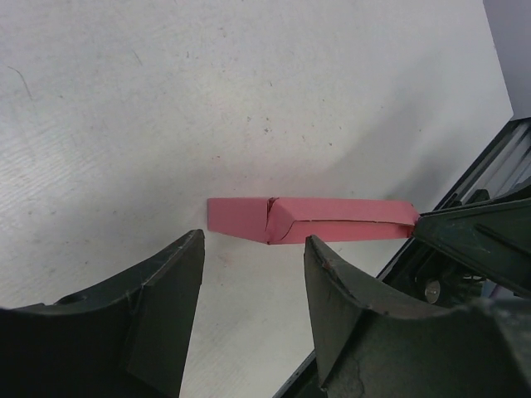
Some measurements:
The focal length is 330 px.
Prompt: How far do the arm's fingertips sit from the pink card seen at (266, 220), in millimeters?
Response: Distance is 24 millimetres.

